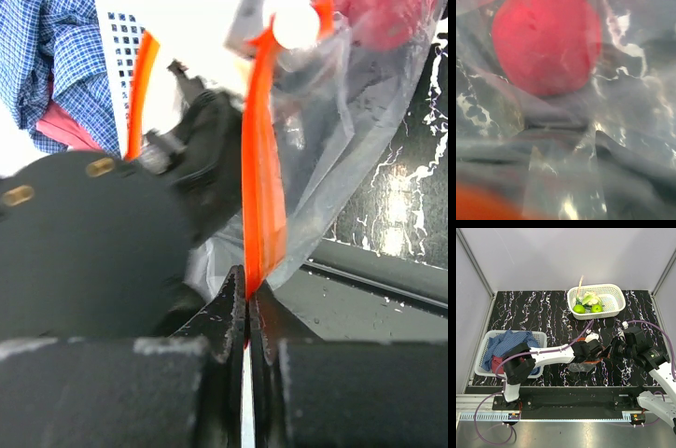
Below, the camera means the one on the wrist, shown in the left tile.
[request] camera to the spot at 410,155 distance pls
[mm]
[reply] About 279 mm
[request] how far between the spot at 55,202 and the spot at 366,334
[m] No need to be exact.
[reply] About 0.34 m
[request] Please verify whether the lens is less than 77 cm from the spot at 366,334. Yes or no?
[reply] Yes
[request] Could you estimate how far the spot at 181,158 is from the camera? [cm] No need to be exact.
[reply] About 18 cm
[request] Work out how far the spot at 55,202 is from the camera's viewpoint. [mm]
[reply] About 99 mm
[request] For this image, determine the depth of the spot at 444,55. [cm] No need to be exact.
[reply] About 24 cm
